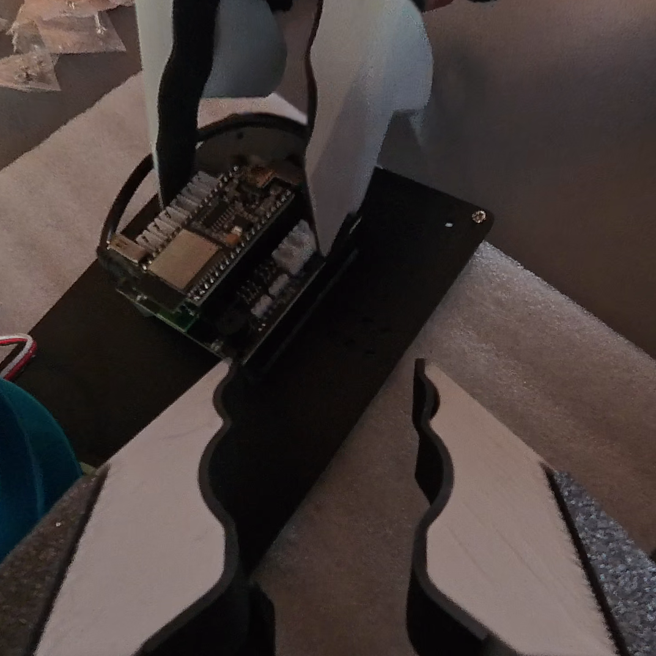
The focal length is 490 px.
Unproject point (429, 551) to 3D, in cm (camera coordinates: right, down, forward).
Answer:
(1.6, 3.5, 7.1)

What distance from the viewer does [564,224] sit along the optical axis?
0.195 metres

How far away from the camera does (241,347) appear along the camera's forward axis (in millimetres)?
158

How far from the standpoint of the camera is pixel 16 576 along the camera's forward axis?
6.7 cm

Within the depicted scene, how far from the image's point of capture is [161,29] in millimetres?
169

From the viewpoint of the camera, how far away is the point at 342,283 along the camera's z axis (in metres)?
0.184

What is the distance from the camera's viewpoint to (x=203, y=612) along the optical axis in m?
0.061

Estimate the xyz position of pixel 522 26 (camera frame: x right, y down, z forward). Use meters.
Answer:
(0.091, -0.135, 0.256)

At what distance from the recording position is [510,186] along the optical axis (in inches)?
8.23

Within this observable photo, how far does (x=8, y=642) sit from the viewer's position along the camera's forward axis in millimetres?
58

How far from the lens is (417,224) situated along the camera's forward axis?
193 millimetres
